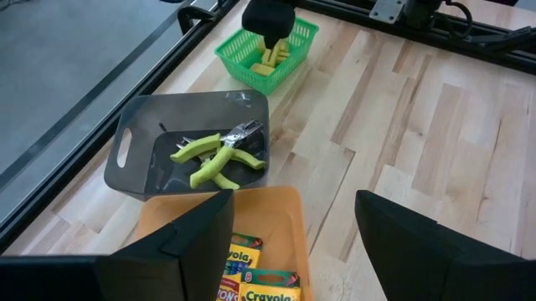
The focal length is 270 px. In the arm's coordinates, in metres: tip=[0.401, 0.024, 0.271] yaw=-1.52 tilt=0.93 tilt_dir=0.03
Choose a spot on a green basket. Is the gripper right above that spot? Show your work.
Green basket: at (239, 53)
Where the gripper would land: (276, 284)
Gap right in the picture ≈ -0.060 m
Gap up in the picture ≈ 0.357 m
Picture right, in the arm's axes = (cos(yaw), sin(yaw)) = (cos(-1.52), sin(-1.52)) = (0.051, -0.999)
Picture up, in the arm's axes = (-sin(yaw), cos(yaw)) = (0.999, 0.051)
Move = gap right * picture right + gap up * picture up = -0.060 * (0.051, -0.999) + 0.357 * (0.999, 0.051) = (0.354, 0.078) m
Target = tip + move = (0.401, 0.024) + (0.354, 0.078) = (0.755, 0.102) m
Distance to move = sqrt(0.354^2 + 0.078^2) = 0.362 m
Lined up (within 0.02 m)? 0.362 >= 0.02, so no
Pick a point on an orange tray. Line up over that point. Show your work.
Orange tray: at (269, 212)
Where the gripper would land: (276, 284)
Gap right in the picture ≈ -0.009 m
Gap up in the picture ≈ 0.087 m
Picture right, in the arm's axes = (cos(yaw), sin(yaw)) = (cos(-1.52), sin(-1.52)) = (0.051, -0.999)
Picture up, in the arm's axes = (-sin(yaw), cos(yaw)) = (0.999, 0.051)
Move = gap right * picture right + gap up * picture up = -0.009 * (0.051, -0.999) + 0.087 * (0.999, 0.051) = (0.086, 0.013) m
Target = tip + move = (0.401, 0.024) + (0.086, 0.013) = (0.487, 0.037) m
Distance to move = sqrt(0.086^2 + 0.013^2) = 0.087 m
Already lined up (within 0.02 m)? 0.087 >= 0.02, so no
